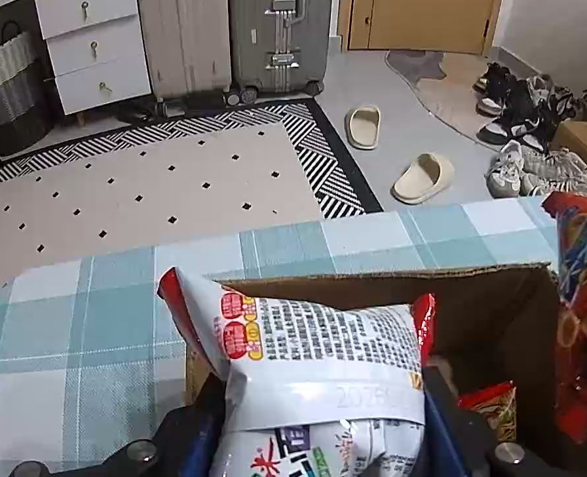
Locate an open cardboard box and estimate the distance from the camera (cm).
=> (500,317), 25cm
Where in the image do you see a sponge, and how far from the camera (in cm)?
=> not visible
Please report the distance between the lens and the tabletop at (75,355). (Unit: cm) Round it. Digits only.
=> 32
